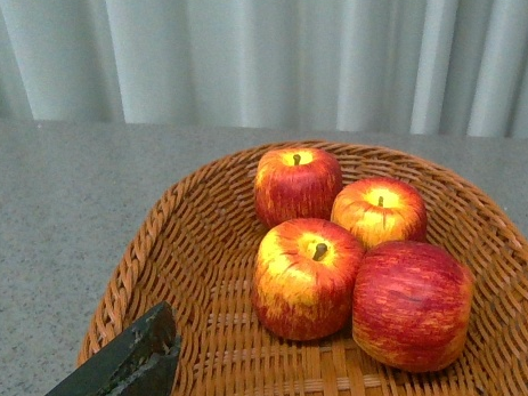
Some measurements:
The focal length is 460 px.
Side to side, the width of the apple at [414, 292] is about six centimetres.
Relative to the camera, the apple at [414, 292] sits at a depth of twenty-two centimetres.
